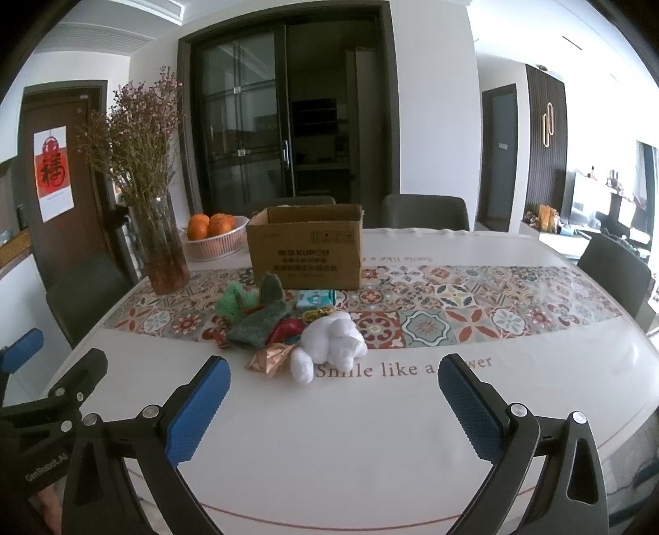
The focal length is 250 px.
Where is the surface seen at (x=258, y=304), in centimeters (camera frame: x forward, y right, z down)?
(44.7, -13.6, 3.9)

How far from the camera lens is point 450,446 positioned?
227 millimetres

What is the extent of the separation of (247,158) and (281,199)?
99.4 centimetres

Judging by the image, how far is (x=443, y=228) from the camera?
2.988 feet

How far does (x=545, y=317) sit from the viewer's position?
1.295ft

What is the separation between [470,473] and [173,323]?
1.859ft

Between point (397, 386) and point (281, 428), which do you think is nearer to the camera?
point (281, 428)

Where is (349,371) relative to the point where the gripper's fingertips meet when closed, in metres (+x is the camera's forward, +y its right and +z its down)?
(0.217, 0.023, 0.089)

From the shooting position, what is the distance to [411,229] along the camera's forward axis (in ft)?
2.824

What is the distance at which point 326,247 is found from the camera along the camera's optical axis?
0.482 meters

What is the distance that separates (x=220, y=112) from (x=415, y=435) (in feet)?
6.749

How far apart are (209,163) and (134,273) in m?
1.123

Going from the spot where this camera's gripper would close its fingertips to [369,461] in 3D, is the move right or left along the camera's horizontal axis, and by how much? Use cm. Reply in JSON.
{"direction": "right", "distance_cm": 3.8}

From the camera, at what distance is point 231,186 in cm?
170.9

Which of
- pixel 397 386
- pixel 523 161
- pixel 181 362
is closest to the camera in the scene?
pixel 397 386

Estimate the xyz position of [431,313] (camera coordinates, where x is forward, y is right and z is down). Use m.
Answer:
(0.449, 0.183, 0.057)

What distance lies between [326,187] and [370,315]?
1.562 meters

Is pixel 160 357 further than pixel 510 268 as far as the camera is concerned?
No

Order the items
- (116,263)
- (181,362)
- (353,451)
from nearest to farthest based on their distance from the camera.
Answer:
(353,451), (181,362), (116,263)

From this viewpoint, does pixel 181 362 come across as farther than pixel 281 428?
Yes

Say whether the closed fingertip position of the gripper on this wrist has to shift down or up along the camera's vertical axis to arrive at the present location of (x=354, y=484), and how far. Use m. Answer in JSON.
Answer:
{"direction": "down", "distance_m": 0.174}

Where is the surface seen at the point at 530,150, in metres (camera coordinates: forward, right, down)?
(1.848, 2.154, -1.451)

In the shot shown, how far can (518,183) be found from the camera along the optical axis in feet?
7.248

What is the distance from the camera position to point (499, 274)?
561mm

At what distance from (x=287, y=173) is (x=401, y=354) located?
5.245ft

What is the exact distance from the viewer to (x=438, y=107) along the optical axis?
1249mm

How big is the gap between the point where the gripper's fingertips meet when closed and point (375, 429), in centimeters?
19.7
